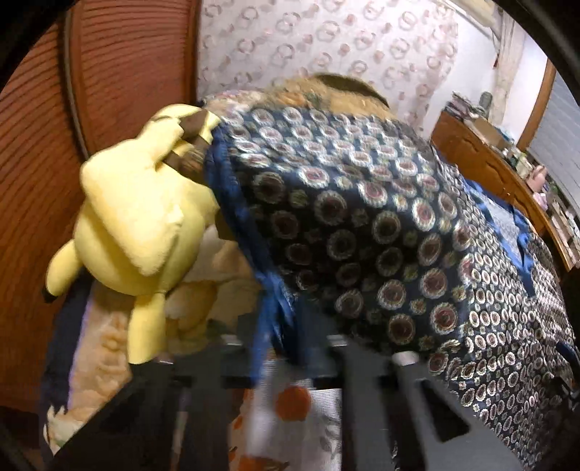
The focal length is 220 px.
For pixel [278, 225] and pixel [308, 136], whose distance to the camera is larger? Pixel [308, 136]
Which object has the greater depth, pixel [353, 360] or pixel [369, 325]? Pixel [369, 325]
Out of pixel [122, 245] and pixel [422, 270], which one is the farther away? Pixel [122, 245]
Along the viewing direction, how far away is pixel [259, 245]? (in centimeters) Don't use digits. Ten centimetres
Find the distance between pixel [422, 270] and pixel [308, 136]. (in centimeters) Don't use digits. Eleven centimetres
